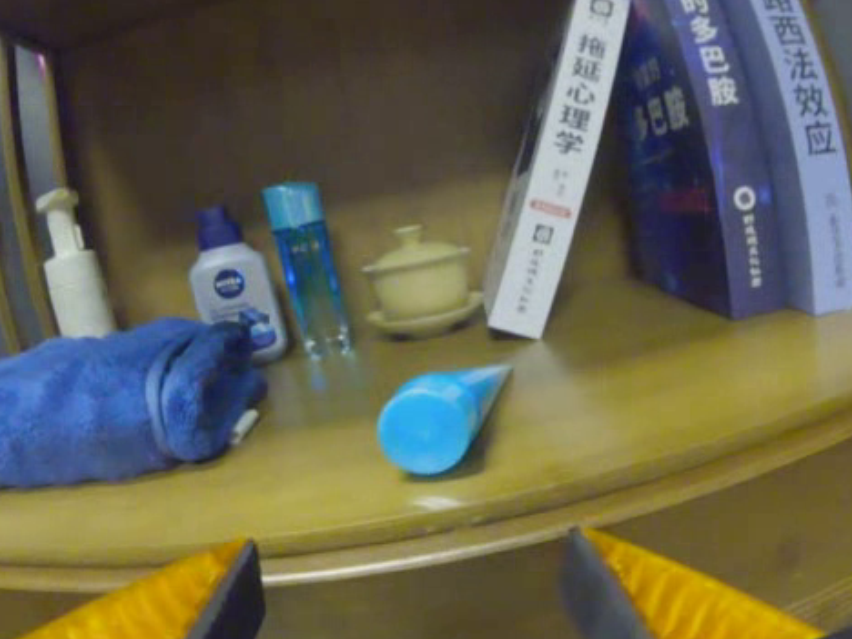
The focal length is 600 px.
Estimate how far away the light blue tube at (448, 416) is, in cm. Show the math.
Physical span ≈ 3.2 cm
Opposite edges: (397, 390), (482, 433)
Span in the image = √((482 - 397)² + (433 - 390)²) = 95 px
Depth = focal length · physical span / span in the image = 600 · 3.2 / 95 = 20.2 cm
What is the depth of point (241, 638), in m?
0.11
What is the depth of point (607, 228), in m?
0.49
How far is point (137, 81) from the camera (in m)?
0.46
